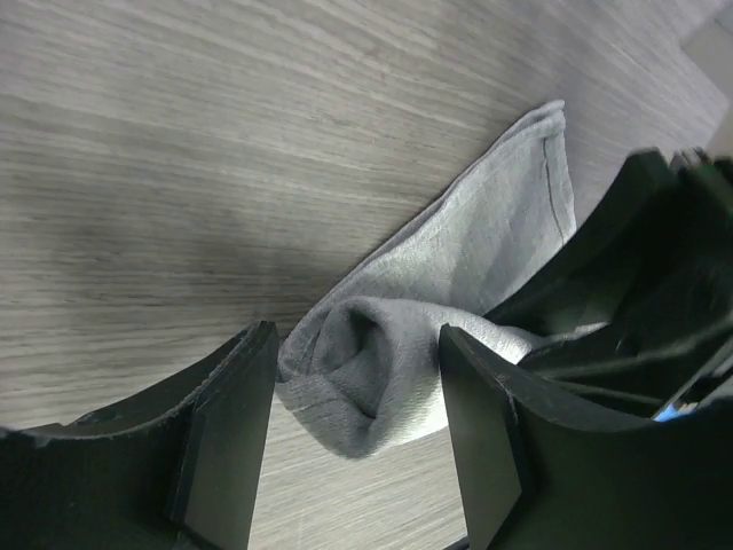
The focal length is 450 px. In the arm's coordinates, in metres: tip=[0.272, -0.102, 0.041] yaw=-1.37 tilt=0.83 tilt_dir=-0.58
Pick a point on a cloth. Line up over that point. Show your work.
Cloth: pixel (357, 363)
Going straight down, the gripper lands at: (310, 305)
Gap right in the picture ≈ 0.011 m
Gap up in the picture ≈ -0.022 m
Picture right, in the arm's axes = (cos(yaw), sin(yaw)) = (cos(-1.37), sin(-1.37)) = (0.199, -0.980)
Picture up, in the arm's axes = (-sin(yaw), cos(yaw)) = (0.980, 0.199)
Move = gap right · picture right + gap up · picture up = 0.011 · (0.199, -0.980) + (-0.022) · (0.980, 0.199) = (-0.019, -0.015) m
New position = tip + move = (0.272, -0.102) + (-0.019, -0.015) = (0.253, -0.117) m
Distance to move = √((-0.019)² + (-0.015)²) = 0.024 m
Lined up before moving (within 0.02 m)? 0.024 ≥ 0.02, so no
